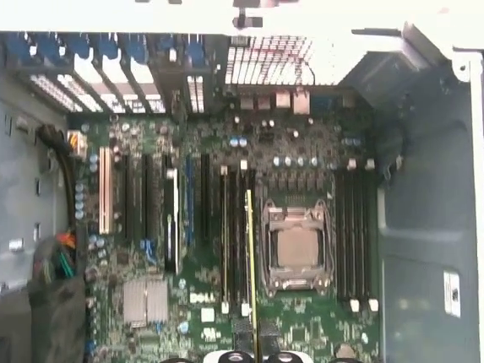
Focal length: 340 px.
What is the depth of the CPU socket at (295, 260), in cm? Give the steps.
Real size ≈ 8.7 cm
Opposite edges: (294, 207), (296, 289)
Size in pixels = √((296 − 294)² + (289 − 207)²) = 82 px
Distance from the camera = focal length × real size / size in pixels = 340 × 8.7 / 82 = 36.1 cm
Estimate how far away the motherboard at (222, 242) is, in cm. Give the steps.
Real size ≈ 30.0 cm
Opposite edges: (80, 253), (367, 231)
Size in pixels = √((367 − 80)² + (253 − 231)²) = 288 px
Distance from the camera = focal length × real size / size in pixels = 340 × 30.0 / 288 = 35.4 cm
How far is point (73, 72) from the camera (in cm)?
25.1
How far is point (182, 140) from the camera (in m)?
0.292
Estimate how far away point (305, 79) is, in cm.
31.8
